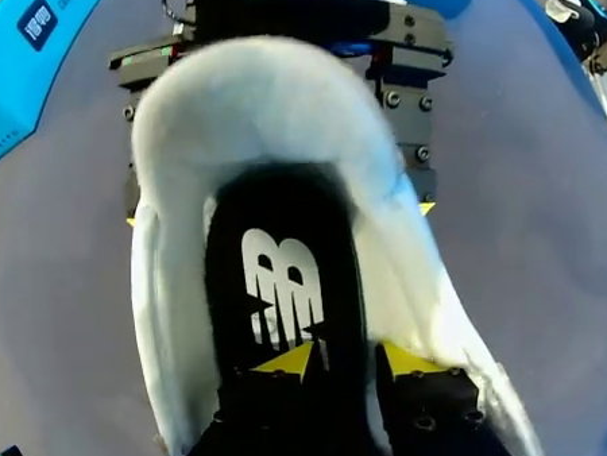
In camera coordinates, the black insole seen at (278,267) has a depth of 0.108 m.
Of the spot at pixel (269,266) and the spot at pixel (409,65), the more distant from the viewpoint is the spot at pixel (269,266).
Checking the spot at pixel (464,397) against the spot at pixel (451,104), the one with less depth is the spot at pixel (464,397).
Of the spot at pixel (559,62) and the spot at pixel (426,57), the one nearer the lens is the spot at pixel (426,57).
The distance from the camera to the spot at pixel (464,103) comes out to 0.170 m.
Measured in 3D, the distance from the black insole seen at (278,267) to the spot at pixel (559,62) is 0.372 m.
